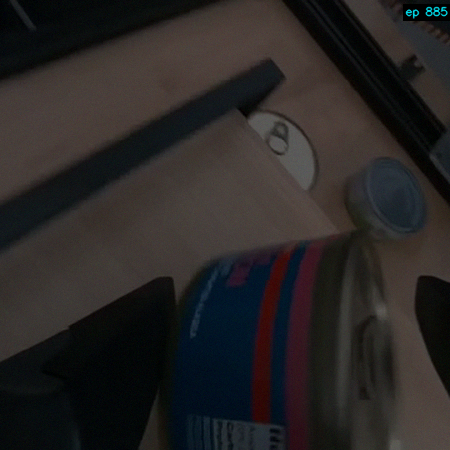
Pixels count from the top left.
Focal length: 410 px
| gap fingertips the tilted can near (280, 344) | 1.0 in |
